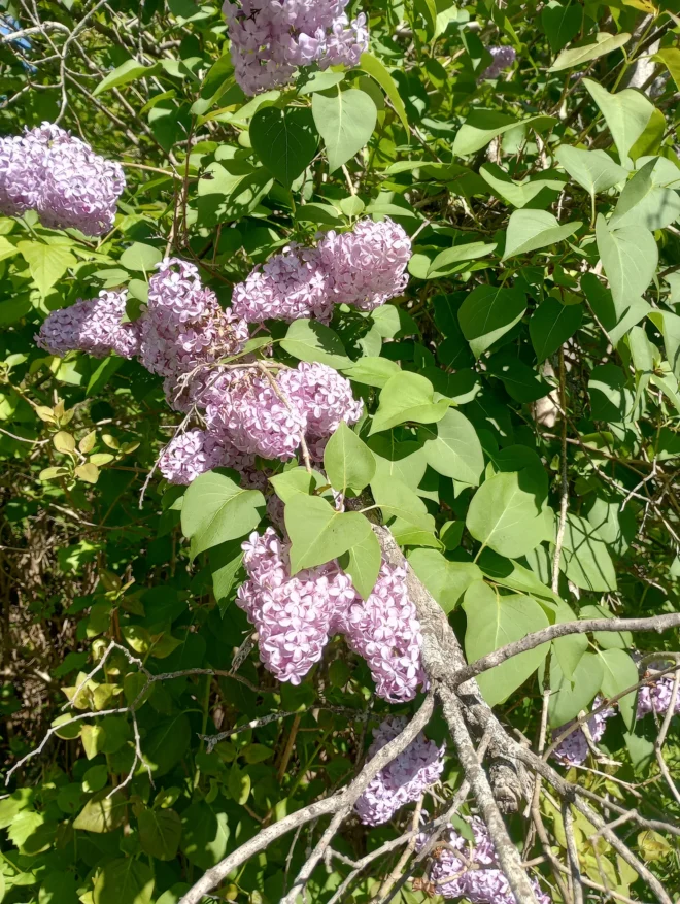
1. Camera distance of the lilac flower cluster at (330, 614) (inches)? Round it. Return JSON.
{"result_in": 24}
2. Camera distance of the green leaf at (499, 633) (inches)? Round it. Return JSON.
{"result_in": 26}
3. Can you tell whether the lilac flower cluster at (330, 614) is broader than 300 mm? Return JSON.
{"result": false}
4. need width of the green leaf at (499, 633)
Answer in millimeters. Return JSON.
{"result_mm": 56}
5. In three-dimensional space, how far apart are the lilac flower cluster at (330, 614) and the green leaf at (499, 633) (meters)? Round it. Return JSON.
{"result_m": 0.13}
